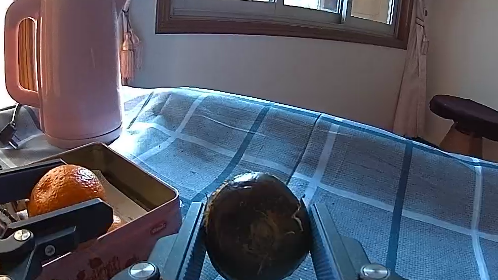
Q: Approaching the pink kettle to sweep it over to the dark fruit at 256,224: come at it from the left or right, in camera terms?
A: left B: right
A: A
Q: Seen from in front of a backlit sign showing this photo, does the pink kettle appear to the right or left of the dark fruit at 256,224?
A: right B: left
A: B
